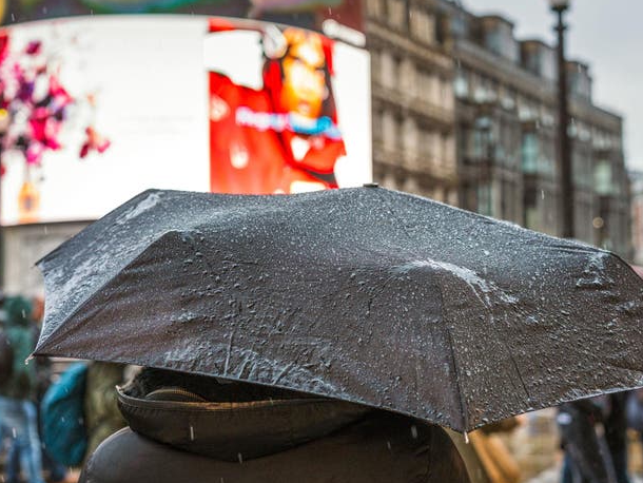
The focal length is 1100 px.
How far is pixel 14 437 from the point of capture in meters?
9.23

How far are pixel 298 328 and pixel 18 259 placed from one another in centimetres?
3196

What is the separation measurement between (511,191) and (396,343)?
54.4 metres

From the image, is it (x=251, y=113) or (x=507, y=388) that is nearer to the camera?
(x=507, y=388)

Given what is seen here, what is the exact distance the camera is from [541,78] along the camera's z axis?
6251cm

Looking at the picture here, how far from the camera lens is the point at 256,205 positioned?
2961 millimetres

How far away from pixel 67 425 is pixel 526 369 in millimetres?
3277

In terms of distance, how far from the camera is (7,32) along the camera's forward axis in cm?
3324

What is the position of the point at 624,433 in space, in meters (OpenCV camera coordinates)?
(2.26, 1.43, 8.23)

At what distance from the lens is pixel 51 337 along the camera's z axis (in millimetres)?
2554

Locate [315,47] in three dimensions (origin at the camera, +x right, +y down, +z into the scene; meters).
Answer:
(-0.17, -5.78, 33.03)

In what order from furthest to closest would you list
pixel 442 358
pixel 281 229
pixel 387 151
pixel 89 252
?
pixel 387 151
pixel 89 252
pixel 281 229
pixel 442 358

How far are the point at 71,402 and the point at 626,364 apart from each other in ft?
11.0

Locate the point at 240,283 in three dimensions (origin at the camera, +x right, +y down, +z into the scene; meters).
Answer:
(-0.18, 0.09, 2.50)

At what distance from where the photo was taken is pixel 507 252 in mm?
2771

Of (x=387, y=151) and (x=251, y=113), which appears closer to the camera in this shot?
(x=251, y=113)

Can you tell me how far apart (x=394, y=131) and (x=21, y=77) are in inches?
639

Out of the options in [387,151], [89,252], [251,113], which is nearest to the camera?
[89,252]

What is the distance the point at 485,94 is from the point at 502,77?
10.2 feet

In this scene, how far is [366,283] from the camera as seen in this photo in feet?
7.95

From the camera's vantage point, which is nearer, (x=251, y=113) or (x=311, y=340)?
(x=311, y=340)

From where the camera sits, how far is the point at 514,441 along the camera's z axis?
14.9 m

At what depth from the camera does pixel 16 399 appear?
30.1 feet
